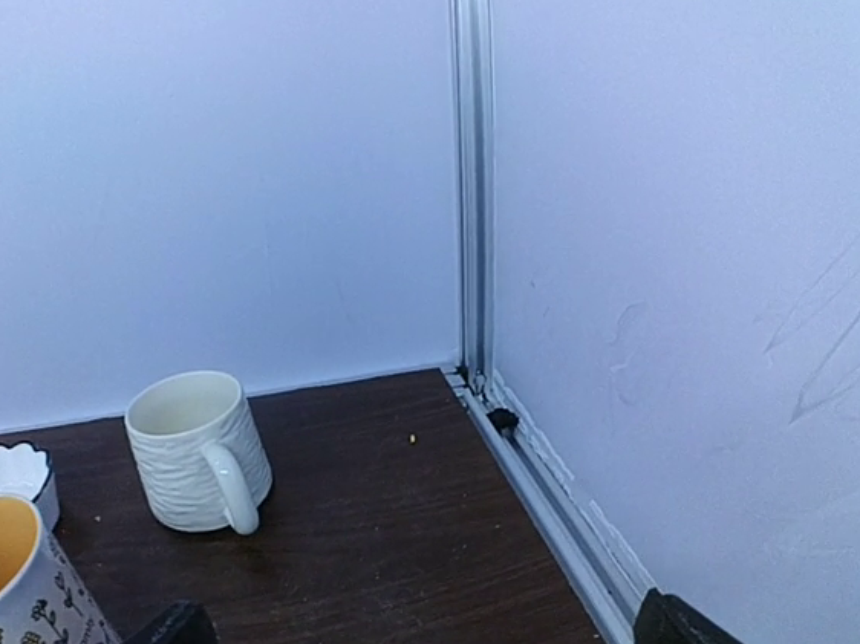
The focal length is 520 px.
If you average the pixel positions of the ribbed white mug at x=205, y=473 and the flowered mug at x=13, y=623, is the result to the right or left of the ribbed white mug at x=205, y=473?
left
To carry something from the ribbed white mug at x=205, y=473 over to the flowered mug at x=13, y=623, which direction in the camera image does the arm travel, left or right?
left
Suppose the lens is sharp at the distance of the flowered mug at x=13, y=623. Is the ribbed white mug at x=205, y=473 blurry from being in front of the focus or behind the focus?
behind the focus
